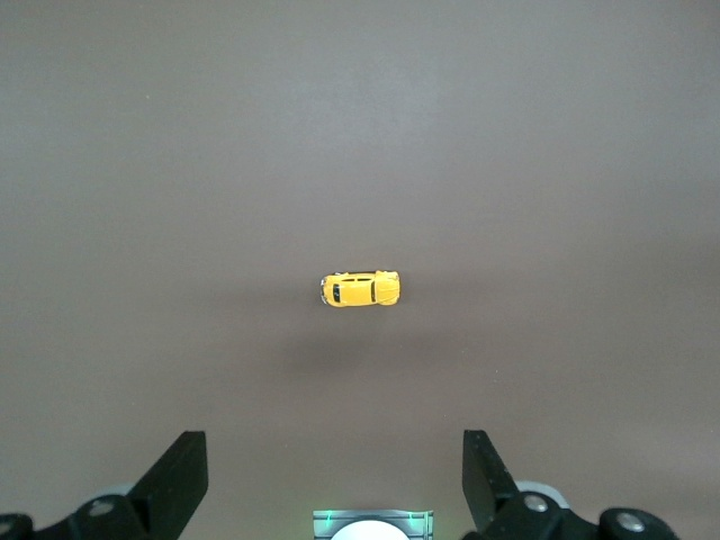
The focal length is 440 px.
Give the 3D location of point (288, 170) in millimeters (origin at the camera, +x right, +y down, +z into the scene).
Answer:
(-101, -141, 588)

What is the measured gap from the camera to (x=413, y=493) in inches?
27.34

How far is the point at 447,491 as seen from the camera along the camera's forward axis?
0.69m

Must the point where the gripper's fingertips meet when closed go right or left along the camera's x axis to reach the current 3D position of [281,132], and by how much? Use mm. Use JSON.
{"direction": "left", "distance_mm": 98}

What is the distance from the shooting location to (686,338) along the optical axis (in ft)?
2.10

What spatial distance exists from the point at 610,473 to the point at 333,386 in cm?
46.3

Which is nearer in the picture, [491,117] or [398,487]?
[491,117]

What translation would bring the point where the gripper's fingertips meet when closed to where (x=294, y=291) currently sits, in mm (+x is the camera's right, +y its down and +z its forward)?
(-89, -38, 460)

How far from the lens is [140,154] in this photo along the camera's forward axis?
0.58 meters

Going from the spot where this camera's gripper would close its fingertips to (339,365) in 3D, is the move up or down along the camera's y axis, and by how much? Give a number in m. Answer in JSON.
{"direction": "down", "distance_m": 0.072}

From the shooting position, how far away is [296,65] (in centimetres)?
56.0

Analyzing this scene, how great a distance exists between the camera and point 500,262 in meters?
0.61

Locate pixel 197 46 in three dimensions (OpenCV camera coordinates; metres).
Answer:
(-0.213, -0.292, 0.554)

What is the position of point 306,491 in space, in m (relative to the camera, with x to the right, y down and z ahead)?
(-0.091, 0.346, 0.694)

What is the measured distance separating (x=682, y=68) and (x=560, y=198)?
219 millimetres

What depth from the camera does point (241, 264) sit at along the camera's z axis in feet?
2.02

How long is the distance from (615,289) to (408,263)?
302 millimetres

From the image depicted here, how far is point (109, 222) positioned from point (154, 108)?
0.17m

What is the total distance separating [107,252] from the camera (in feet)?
2.01

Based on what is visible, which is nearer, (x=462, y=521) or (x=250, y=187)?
(x=250, y=187)

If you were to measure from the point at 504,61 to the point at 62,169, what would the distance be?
0.61 metres

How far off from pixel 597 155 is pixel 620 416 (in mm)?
396

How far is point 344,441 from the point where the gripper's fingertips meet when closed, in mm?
547

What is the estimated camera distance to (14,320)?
0.63 m
